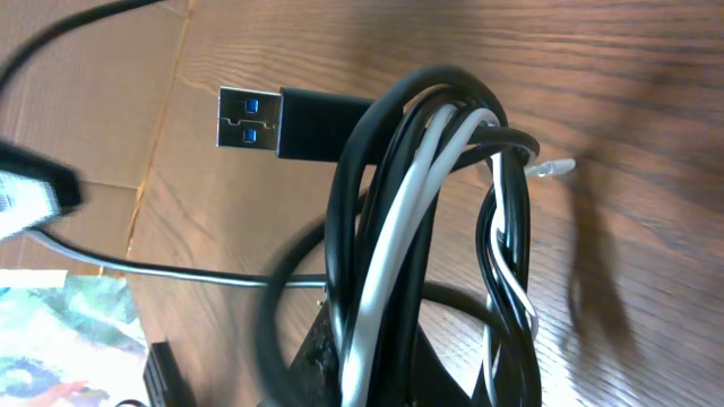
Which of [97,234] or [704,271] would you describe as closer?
[704,271]

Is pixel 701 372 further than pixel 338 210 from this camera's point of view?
Yes

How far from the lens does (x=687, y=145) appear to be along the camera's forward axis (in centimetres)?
15.4

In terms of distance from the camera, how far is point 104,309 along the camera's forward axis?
2.809ft

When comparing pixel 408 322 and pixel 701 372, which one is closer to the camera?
pixel 408 322

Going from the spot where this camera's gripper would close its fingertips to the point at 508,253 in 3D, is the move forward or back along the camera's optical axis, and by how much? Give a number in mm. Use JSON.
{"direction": "forward", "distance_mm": 55}

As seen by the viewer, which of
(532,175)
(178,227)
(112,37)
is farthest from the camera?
(112,37)

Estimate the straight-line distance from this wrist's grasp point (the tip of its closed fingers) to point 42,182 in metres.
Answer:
0.130

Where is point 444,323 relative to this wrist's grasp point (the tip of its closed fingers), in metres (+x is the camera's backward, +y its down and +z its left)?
(-0.130, 0.040, -0.053)

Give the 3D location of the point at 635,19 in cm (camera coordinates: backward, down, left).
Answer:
(-17.5, -8.8, -13.3)

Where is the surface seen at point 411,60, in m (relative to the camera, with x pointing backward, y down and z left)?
(-0.277, -0.107, -0.040)

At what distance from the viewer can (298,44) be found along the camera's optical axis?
407mm

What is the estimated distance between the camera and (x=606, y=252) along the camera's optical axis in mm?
169

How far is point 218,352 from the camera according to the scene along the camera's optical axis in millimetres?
436

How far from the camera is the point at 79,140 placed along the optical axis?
2.360 ft

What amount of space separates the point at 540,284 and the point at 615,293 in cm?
3.3

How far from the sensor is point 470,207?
0.735 ft

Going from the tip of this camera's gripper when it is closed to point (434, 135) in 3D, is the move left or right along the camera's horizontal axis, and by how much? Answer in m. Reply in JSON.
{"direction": "right", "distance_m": 0.019}

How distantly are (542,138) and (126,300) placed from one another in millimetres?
986

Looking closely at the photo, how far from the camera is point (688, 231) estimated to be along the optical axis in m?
0.150

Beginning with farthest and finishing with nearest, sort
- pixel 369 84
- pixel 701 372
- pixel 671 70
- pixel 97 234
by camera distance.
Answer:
pixel 97 234 > pixel 369 84 > pixel 671 70 > pixel 701 372

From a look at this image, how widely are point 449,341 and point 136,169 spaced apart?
2.633 feet

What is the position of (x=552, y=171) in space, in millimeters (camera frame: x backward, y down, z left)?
(-189, -16, -101)

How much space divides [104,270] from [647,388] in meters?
0.975

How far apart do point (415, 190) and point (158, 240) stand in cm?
70.2

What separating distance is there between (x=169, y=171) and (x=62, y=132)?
0.745 ft

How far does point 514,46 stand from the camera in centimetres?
21.8
